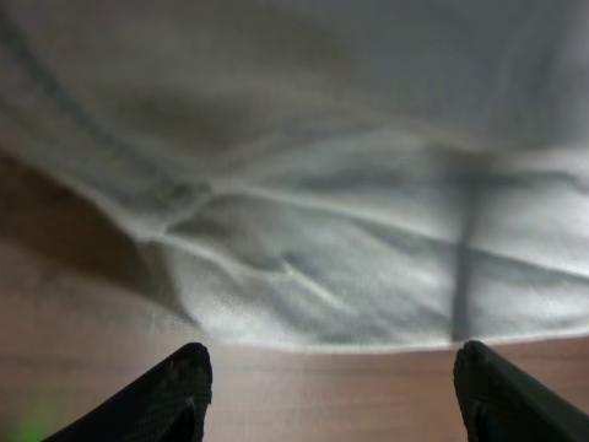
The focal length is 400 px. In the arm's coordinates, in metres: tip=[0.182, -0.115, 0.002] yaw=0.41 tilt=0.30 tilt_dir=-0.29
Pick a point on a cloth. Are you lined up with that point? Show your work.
Cloth: pixel (400, 176)
Spot straight below the gripper: (317, 311)
Offset right in the image ≈ 0.018 m
Offset up in the image ≈ 0.040 m
Image right, in the arm's axes = (cos(yaw), sin(yaw)) = (cos(0.41), sin(0.41)) = (0.917, 0.399)
Image up, in the arm's axes = (-sin(yaw), cos(yaw)) = (-0.399, 0.917)
Move = offset right × image right + offset up × image up = 0.018 × (0.917, 0.399) + 0.040 × (-0.399, 0.917) = (0.001, 0.044) m
Target = tip + move = (0.182, -0.115) + (0.001, 0.044) = (0.183, -0.071) m
Length of the move = √(0.001² + 0.044²) = 0.044 m
Lined up (within 0.02 m)? 0.044 ≥ 0.02, so no
